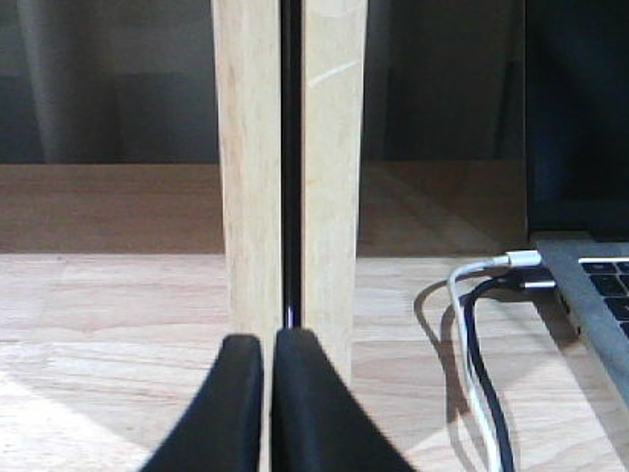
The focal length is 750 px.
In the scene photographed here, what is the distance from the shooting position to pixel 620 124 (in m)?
0.438

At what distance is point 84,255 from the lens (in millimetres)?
440

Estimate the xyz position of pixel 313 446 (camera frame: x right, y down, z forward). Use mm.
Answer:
(0, 23, 84)

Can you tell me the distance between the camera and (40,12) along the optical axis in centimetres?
57.0

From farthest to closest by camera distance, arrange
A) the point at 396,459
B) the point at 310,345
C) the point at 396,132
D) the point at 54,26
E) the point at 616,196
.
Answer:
the point at 396,132 → the point at 54,26 → the point at 616,196 → the point at 310,345 → the point at 396,459

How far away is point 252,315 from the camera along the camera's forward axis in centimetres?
25.2

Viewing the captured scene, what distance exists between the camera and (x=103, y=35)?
59.5cm

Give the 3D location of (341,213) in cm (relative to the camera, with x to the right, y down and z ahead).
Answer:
(0.8, -0.7, 23.9)

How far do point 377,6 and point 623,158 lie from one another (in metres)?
0.234

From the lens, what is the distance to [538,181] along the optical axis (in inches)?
17.37

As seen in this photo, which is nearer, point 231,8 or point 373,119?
point 231,8

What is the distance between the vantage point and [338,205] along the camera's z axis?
9.35 inches

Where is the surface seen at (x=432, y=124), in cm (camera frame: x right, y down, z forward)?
(9.9, -9.4, 64.0)

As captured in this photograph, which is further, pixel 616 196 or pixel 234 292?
pixel 616 196

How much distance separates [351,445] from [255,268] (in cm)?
16.0

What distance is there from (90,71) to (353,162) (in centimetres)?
43.9

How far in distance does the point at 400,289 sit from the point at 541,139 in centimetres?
11.9

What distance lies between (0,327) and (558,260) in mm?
296

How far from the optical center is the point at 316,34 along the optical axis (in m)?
0.207

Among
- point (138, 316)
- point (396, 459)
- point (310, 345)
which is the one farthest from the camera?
point (138, 316)

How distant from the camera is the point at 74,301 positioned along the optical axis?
40.2 centimetres

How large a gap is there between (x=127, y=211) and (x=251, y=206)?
0.912ft

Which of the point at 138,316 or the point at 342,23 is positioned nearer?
the point at 342,23
